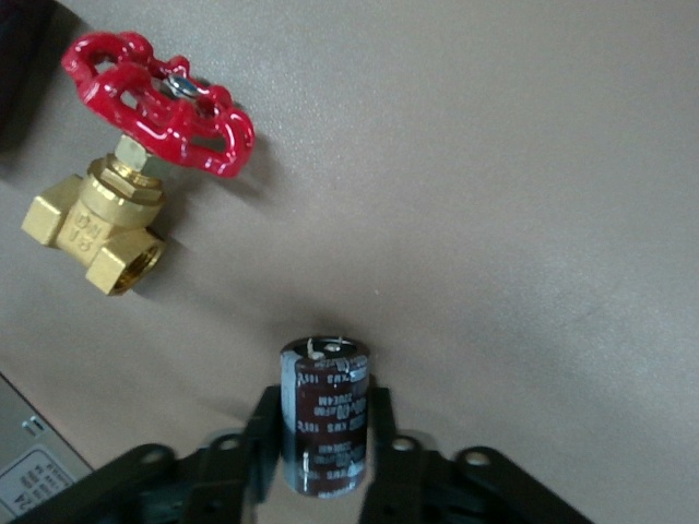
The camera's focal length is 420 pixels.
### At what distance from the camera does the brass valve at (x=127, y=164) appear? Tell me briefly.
I'd say 12.2 cm.

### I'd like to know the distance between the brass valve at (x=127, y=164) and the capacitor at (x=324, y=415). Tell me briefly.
It's about 9.6 cm.

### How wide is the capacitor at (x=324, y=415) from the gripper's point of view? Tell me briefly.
Just about 2.8 cm.

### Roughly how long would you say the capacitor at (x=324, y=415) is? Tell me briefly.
Somewhere around 5.2 cm.

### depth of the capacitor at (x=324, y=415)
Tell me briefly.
Maybe 13.2 cm.

